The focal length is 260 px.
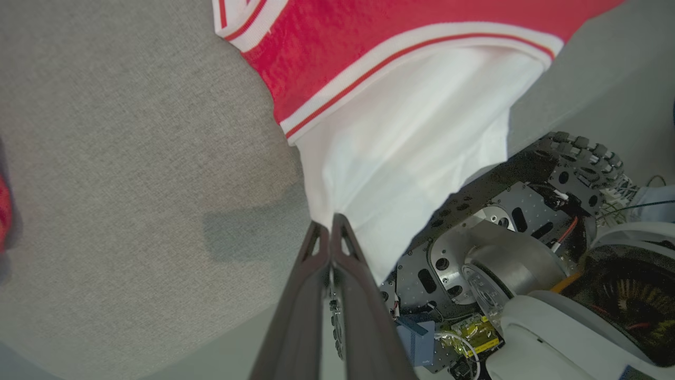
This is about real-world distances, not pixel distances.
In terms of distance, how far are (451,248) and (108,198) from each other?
18.81 inches

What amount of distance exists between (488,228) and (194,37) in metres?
0.472

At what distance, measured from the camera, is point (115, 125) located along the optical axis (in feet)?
0.564

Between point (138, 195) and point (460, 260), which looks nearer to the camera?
point (138, 195)

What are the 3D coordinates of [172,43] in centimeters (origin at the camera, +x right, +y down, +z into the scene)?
(-11.1, -10.7, 16.8)

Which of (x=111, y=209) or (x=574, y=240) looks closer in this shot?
(x=111, y=209)

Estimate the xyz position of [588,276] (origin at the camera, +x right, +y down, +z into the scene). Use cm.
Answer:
(28.3, 8.3, 27.9)

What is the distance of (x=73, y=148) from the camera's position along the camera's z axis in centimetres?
16.9

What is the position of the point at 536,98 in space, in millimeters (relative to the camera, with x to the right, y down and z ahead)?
(193, -102, 243)

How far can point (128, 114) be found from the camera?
172mm

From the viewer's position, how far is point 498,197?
1.536 feet

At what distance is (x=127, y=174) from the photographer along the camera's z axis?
0.182 meters

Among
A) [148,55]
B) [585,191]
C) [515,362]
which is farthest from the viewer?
[585,191]

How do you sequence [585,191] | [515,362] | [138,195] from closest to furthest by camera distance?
1. [138,195]
2. [515,362]
3. [585,191]

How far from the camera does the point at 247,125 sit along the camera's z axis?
192 millimetres

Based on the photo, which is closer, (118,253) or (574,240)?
(118,253)

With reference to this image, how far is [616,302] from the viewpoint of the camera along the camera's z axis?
25.5cm

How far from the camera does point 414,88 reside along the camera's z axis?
0.122 meters

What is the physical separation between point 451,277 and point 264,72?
0.461 meters

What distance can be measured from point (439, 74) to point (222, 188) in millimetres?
167

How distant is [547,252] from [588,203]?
8.70 inches

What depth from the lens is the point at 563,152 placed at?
45.2cm
